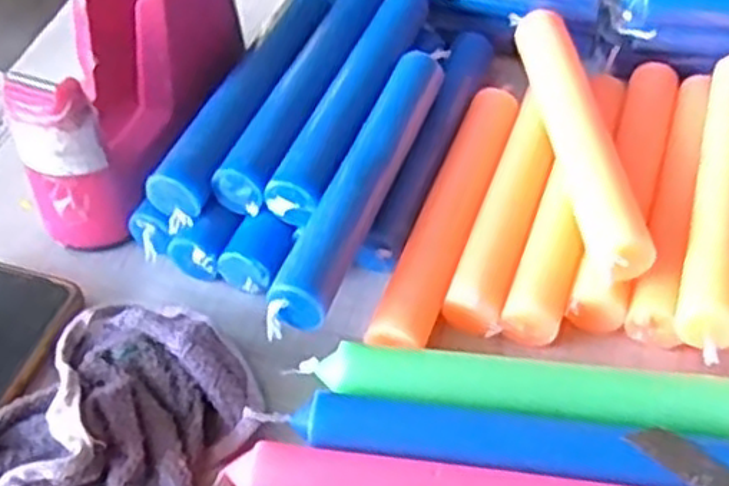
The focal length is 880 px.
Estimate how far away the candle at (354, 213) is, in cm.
45.6
